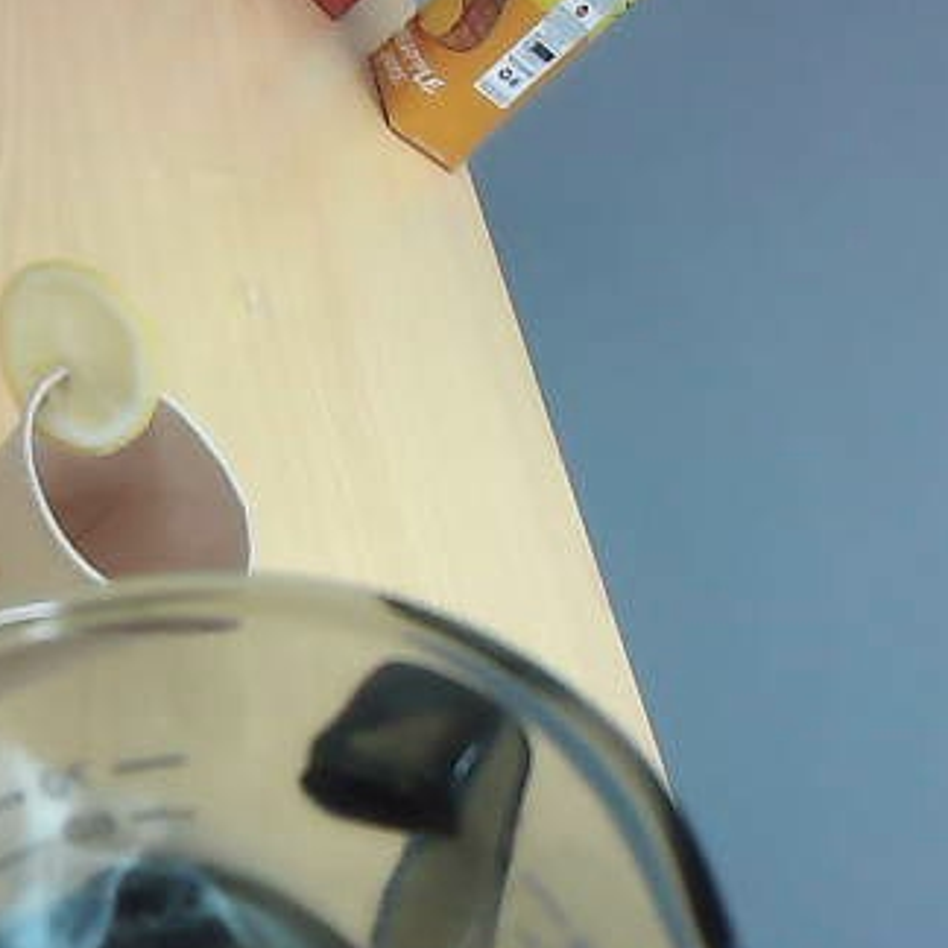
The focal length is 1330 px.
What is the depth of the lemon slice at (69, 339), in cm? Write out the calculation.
Real span ~ 4.9 cm
Opposite edges: (49, 263), (99, 453)
Apparent span = sqrt((99 - 49)**2 + (453 - 263)**2) = 196 px
Distance = focal length * real span / apparent span = 1330 * 4.9 / 196 = 33.3 cm
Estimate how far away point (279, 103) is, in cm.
72.9
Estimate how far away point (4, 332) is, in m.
0.352
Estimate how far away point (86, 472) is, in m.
0.379
